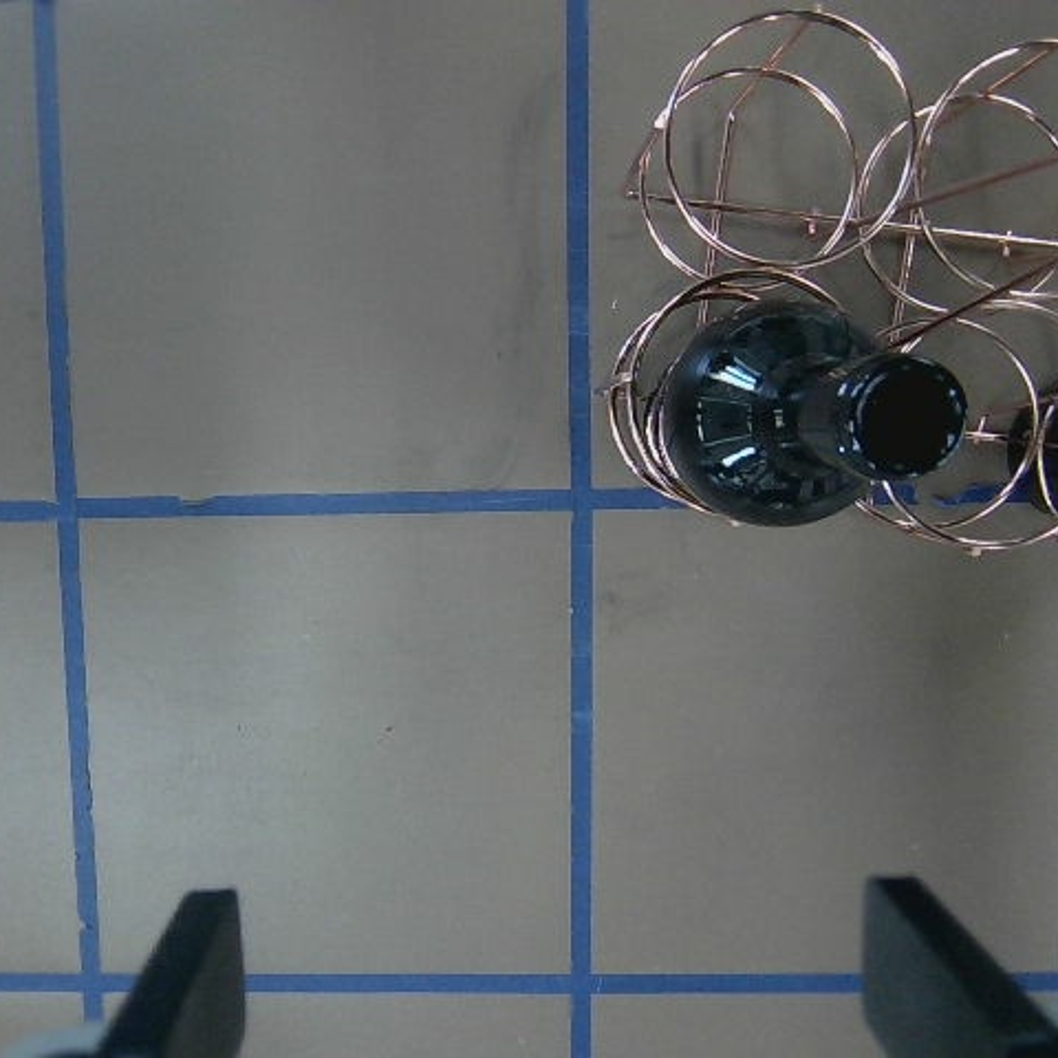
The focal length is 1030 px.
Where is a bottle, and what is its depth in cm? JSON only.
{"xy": [785, 408], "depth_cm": 27.7}
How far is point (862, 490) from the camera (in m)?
0.313
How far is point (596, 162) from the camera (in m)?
0.466
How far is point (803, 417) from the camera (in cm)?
25.7
